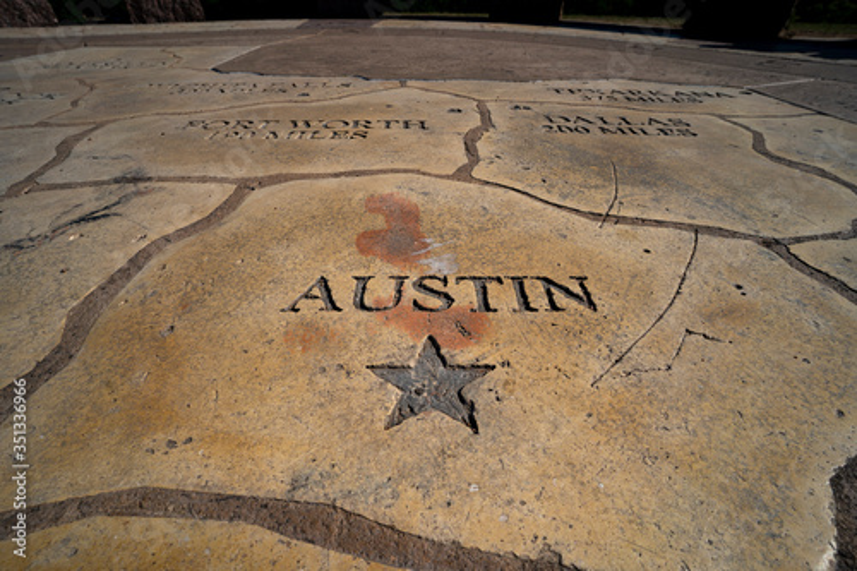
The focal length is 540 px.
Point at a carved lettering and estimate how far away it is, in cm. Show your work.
Position in the image: (448, 299)
Opposite edges: (283, 309), (588, 292)
Size in pixels = sqrt((588 - 283)^2 + (309 - 292)^2) = 305 px
Physical size: about 36.3 cm
Distance = focal length * physical size / size in pixels = 540 * 36.3 / 305 = 64.3 cm
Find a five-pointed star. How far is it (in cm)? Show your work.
Position in the image: (431, 386)
Opposite edges: (367, 367), (492, 369)
Size in pixels = sqrt((492 - 367)^2 + (369 - 367)^2) = 125 px
Physical size: about 12.4 cm
Distance = focal length * physical size / size in pixels = 540 * 12.4 / 125 = 53.6 cm
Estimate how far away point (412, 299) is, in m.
0.631
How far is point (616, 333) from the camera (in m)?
0.587
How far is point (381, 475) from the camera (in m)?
0.460
